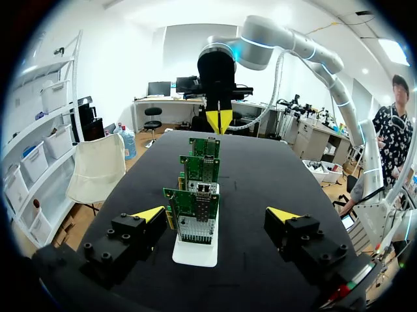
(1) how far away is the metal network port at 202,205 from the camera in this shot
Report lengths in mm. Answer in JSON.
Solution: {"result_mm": 144}
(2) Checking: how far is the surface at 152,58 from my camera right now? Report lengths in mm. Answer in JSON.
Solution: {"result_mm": 2349}
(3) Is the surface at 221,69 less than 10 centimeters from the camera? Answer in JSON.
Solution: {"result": false}
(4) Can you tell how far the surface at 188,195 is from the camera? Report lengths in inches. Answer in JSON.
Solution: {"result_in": 5.9}
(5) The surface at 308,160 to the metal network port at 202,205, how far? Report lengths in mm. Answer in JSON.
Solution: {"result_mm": 2125}
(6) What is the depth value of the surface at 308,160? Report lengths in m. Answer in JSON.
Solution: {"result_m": 1.721}
